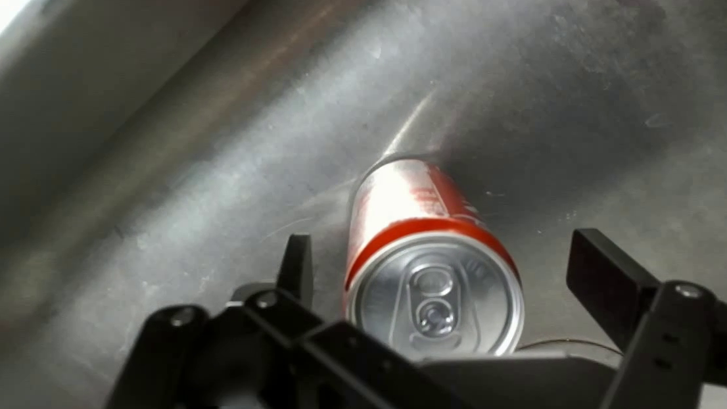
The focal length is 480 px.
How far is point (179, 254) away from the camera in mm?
243

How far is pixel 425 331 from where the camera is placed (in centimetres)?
14.8

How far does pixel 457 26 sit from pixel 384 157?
67 millimetres

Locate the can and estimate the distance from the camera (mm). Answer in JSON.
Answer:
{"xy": [434, 260], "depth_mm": 144}

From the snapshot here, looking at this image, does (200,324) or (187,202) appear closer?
(200,324)

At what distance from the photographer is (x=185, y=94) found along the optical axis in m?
0.221

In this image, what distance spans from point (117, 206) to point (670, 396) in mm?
232

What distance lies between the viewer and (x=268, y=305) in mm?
113

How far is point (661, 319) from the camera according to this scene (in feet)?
0.338

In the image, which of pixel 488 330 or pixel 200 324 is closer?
pixel 200 324

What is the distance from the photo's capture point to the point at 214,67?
218 millimetres

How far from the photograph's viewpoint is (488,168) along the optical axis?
232 millimetres

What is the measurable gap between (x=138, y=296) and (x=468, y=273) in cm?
18.3

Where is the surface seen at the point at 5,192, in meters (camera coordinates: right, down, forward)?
(-0.130, -0.004, 0.171)

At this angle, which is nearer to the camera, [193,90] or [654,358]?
[654,358]

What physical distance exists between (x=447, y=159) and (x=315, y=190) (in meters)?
0.066

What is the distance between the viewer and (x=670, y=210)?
0.775 feet

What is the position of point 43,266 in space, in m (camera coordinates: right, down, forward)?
(-0.159, 0.031, 0.235)
